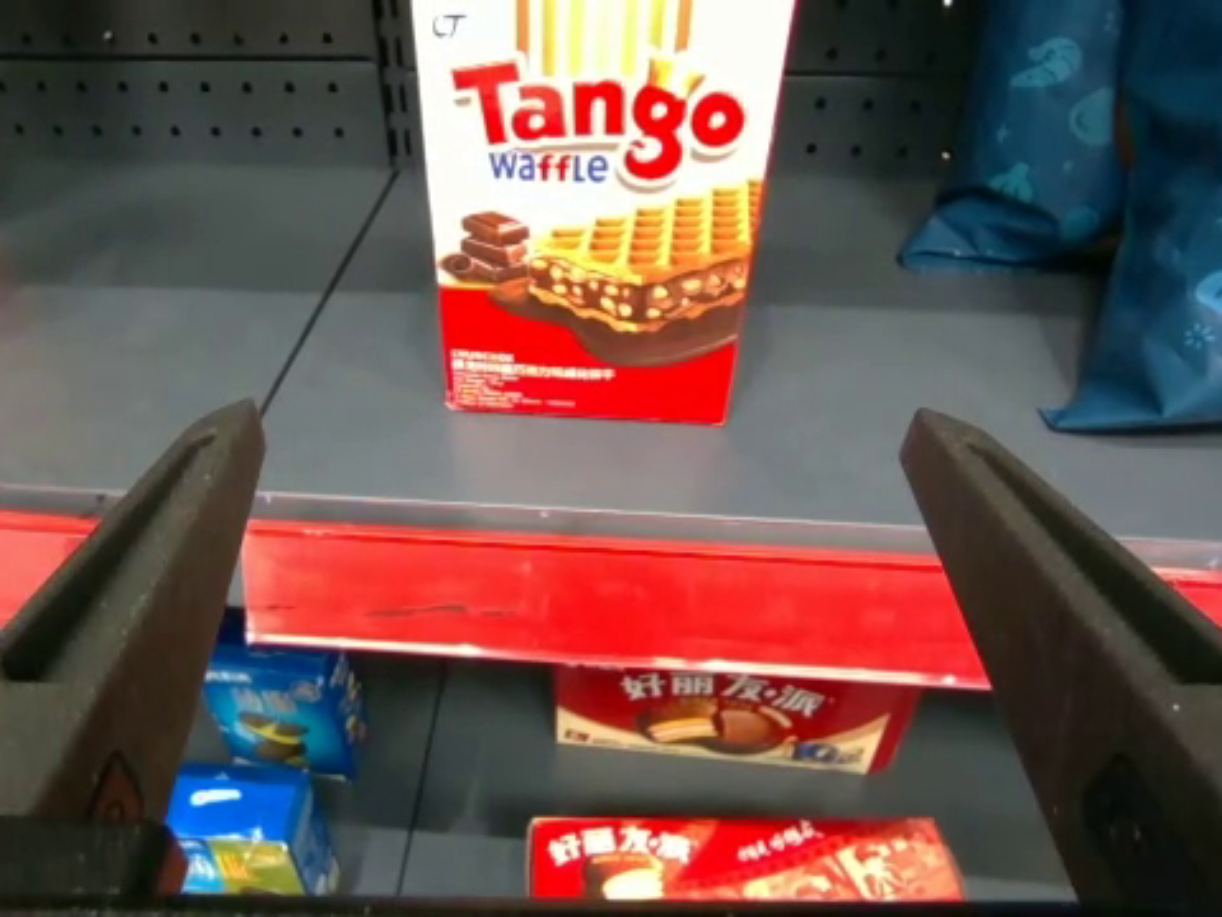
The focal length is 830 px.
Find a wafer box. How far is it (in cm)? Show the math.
Pixel: (596, 207)
Endpoints: (431, 212), (759, 212)
Span in pixels = 759 - 431 = 328 px
Actual span ≈ 10.8 cm
Depth = focal length × actual span / span in pixels = 830 × 10.8 / 328 = 27.3 cm
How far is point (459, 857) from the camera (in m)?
0.601
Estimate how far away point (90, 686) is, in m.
0.074
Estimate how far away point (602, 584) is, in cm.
26.2
